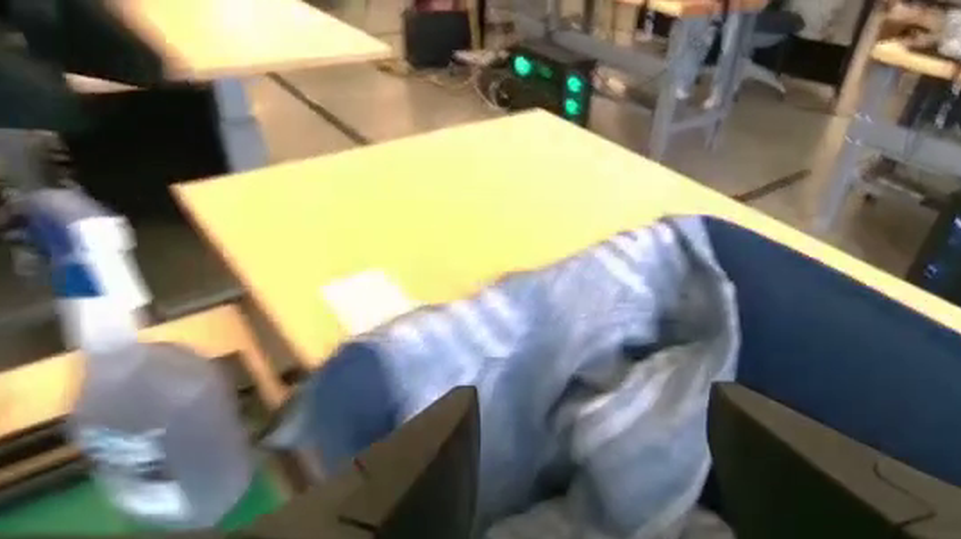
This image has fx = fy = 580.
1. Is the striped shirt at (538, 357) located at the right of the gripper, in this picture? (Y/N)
N
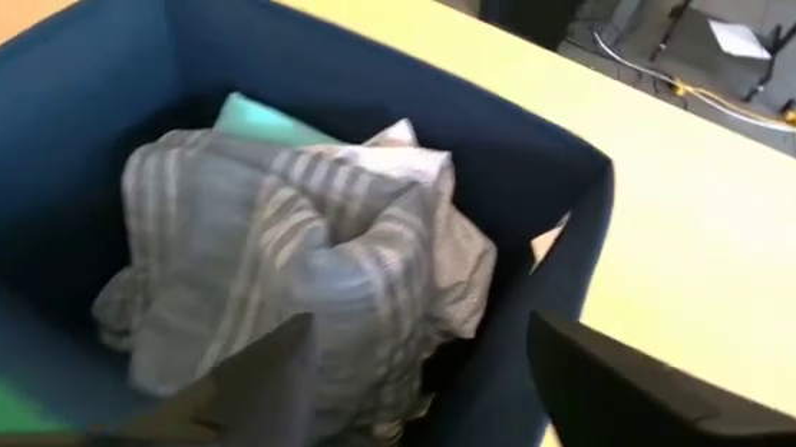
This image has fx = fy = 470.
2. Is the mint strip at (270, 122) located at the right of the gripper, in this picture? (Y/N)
N
